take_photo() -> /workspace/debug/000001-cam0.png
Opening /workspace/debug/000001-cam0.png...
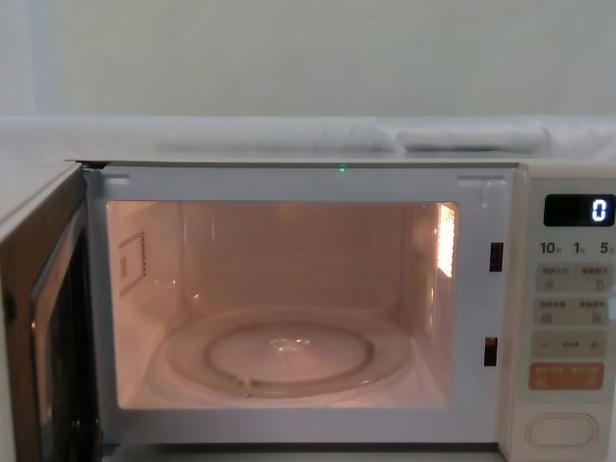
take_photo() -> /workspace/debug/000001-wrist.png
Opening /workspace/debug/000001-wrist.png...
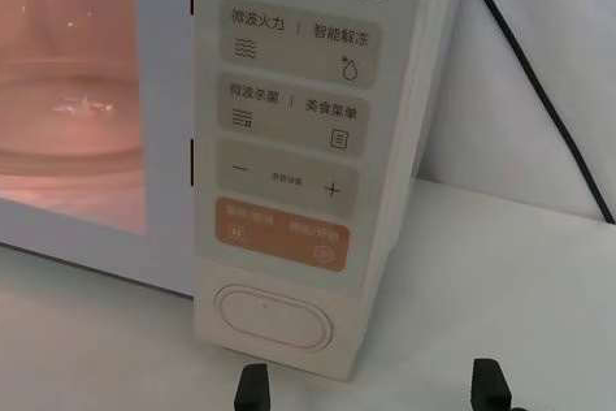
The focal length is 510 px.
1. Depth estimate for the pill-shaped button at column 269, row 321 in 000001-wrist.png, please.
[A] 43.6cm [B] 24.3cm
[B] 24.3cm
